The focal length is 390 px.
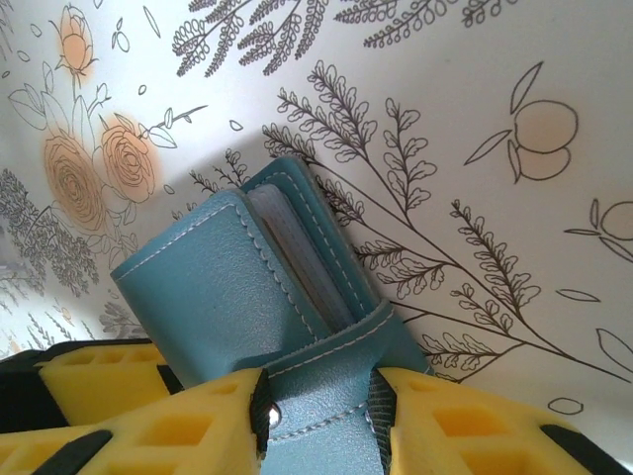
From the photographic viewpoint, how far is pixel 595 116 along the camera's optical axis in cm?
6.0

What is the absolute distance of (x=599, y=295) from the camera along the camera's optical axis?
0.226 feet

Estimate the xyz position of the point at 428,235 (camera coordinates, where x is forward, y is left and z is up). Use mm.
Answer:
(82, -23, 0)

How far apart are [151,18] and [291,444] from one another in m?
0.119

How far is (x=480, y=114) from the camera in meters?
0.068

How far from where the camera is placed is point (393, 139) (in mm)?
78

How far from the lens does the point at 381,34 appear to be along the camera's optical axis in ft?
0.236

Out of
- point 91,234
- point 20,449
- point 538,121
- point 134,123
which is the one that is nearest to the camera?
point 538,121

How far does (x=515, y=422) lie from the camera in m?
0.063

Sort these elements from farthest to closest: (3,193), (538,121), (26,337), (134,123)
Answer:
(26,337) > (3,193) > (134,123) > (538,121)

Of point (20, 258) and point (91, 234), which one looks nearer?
point (91, 234)

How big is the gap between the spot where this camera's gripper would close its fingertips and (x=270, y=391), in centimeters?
1.4

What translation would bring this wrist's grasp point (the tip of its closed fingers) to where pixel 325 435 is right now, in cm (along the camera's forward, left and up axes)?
(0.5, 0.0, -1.5)

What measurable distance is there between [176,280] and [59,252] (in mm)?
121

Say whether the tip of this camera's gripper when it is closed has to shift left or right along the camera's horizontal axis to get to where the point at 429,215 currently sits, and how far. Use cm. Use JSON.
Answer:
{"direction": "right", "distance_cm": 2.2}

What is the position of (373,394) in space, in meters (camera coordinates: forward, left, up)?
(0.090, -0.013, -0.037)

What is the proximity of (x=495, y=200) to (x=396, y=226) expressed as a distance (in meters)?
0.021

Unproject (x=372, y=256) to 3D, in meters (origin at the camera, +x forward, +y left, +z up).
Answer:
(0.091, -0.012, -0.005)

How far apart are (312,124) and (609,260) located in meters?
0.063

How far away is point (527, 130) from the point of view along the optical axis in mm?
65

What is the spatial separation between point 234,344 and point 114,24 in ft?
0.313

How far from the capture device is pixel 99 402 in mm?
136

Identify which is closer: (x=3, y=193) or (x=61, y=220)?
(x=61, y=220)

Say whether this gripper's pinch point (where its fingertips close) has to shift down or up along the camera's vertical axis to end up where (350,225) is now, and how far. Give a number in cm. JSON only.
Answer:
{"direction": "up", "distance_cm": 3.8}

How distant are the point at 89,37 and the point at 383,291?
11.4 centimetres

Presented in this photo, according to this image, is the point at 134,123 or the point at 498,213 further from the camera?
the point at 134,123

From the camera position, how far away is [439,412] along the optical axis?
0.069 metres
